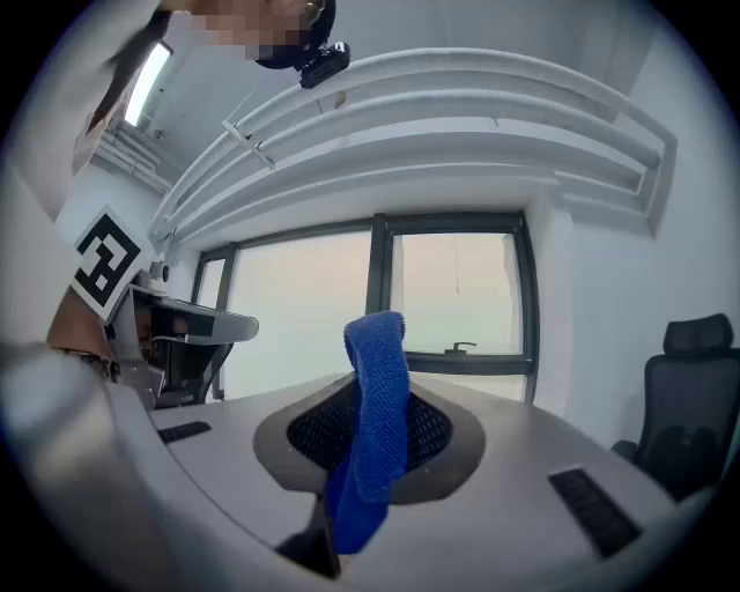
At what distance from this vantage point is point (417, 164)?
75.2 cm

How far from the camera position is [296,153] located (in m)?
0.81

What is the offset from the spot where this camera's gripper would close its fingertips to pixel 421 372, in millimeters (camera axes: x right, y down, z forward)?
(270, 385, 760)

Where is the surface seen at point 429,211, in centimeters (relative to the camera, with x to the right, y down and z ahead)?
(35.5, -50.0, 99.8)

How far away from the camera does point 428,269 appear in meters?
1.02

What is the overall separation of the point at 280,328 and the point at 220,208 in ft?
3.92

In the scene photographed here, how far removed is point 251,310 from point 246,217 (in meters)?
0.82

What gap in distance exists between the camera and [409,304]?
40.03 inches

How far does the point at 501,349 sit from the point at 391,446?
41.57 inches

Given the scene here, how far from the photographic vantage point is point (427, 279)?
1.01m

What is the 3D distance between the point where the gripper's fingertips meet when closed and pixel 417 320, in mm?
927

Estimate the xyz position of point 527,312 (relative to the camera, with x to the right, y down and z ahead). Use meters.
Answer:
(0.824, 0.114, 0.740)

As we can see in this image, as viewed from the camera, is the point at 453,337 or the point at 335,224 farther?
the point at 335,224

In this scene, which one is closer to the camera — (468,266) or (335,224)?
(468,266)

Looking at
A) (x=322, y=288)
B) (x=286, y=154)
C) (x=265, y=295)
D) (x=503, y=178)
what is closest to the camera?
(x=503, y=178)

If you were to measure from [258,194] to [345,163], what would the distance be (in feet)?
2.34

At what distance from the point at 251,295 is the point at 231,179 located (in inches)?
39.85

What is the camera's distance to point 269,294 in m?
1.38

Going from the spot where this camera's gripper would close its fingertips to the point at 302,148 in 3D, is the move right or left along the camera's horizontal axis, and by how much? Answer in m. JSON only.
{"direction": "left", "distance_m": 0.387}

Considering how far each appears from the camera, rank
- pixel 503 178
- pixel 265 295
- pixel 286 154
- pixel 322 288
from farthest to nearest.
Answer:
pixel 265 295 → pixel 322 288 → pixel 286 154 → pixel 503 178

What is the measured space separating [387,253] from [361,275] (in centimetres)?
22.9

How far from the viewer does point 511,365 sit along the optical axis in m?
0.72

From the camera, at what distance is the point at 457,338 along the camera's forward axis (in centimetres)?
89.7

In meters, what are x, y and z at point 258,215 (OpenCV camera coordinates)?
(-0.859, -0.572, 1.116)

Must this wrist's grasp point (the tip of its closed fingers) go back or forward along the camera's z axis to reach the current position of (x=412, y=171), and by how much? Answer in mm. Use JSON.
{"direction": "forward", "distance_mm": 650}

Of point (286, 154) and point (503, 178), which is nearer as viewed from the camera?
point (503, 178)

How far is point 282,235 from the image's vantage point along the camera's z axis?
1.38 metres
